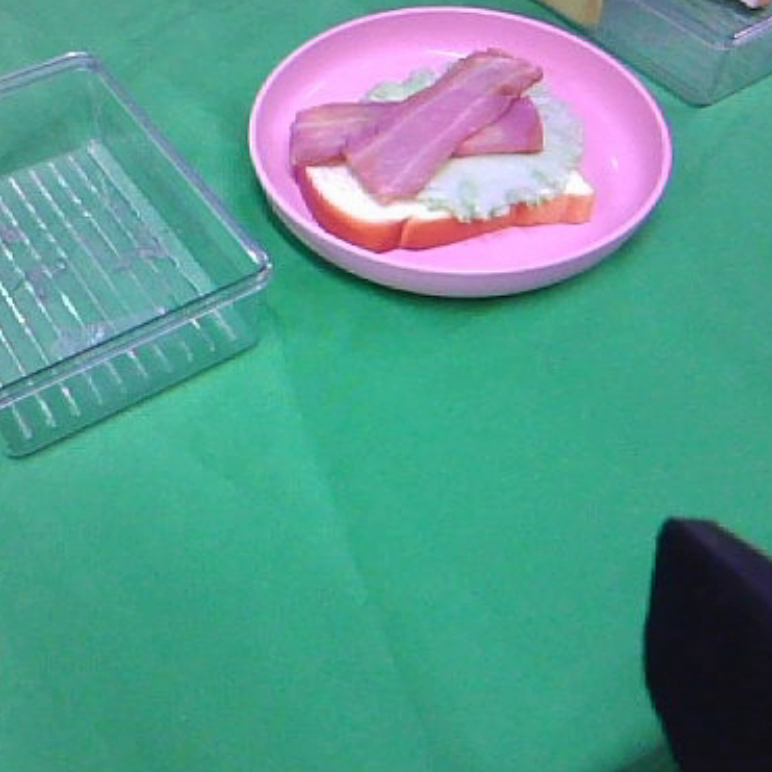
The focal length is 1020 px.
To bring the tool in line with the bacon at x=417, y=134, nudge it right.
